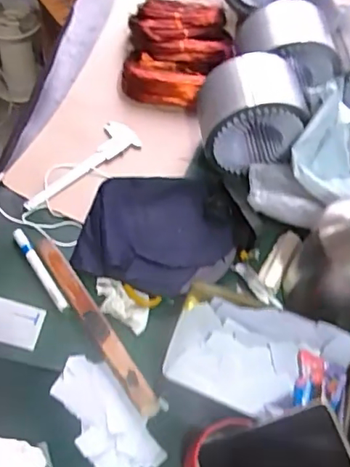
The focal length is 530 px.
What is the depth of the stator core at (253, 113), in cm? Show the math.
Opposite edges: (243, 54), (243, 174)
True span across the view ~ 18.4 cm
Span in the image = 174 - 54 = 120 px
Distance = focal length * true span / span in the image = 530 * 18.4 / 120 = 81.3 cm
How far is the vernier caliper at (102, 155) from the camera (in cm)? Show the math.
Opposite edges: (23, 206), (138, 137)
True span across the view ~ 21.6 cm
Span in the image = sqrt((138 - 23)**2 + (206 - 137)**2) = 134 px
Distance = focal length * true span / span in the image = 530 * 21.6 / 134 = 85.4 cm
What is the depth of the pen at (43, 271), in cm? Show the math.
Opposite edges: (15, 230), (64, 310)
True span across the view ~ 13.2 cm
Span in the image = sqrt((64 - 15)**2 + (310 - 230)**2) = 94 px
Distance = focal length * true span / span in the image = 530 * 13.2 / 94 = 74.4 cm
